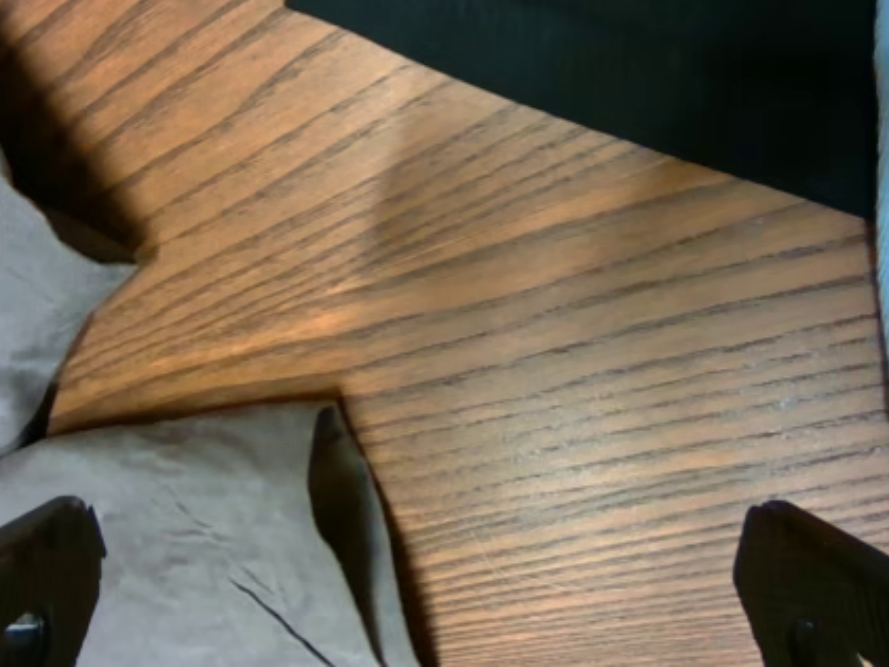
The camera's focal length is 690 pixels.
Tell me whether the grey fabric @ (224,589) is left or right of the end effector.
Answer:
Left.
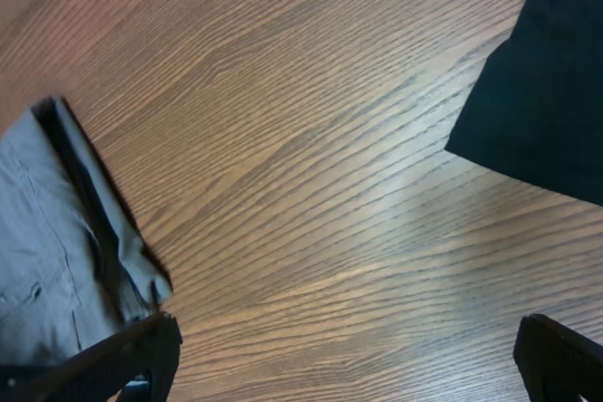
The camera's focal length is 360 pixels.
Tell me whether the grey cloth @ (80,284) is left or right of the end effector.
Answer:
Left.
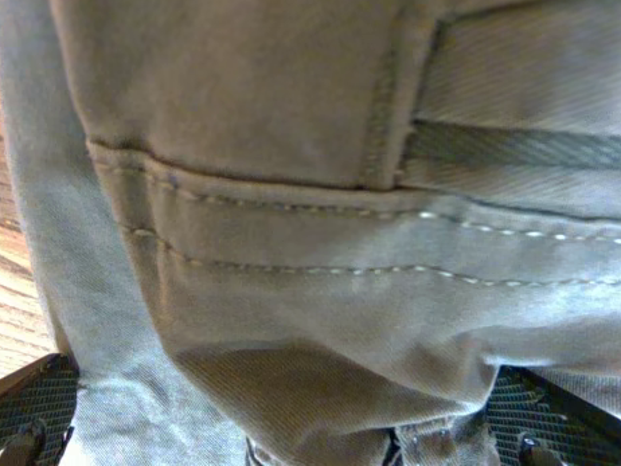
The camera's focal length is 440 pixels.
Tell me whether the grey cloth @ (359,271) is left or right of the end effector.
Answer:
Right.
